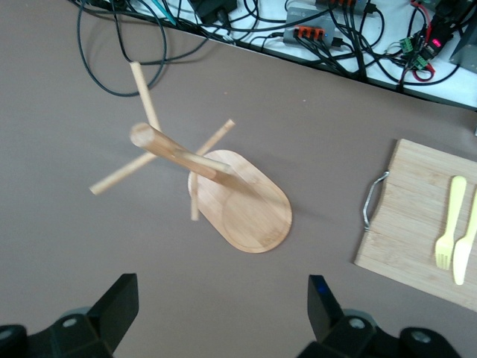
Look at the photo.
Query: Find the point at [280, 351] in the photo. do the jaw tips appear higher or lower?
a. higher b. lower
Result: a
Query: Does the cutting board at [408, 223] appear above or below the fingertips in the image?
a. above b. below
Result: a
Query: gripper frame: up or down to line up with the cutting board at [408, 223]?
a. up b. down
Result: b
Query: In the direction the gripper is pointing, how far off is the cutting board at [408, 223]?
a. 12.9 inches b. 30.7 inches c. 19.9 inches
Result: a
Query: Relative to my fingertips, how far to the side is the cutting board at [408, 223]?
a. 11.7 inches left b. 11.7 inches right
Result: b
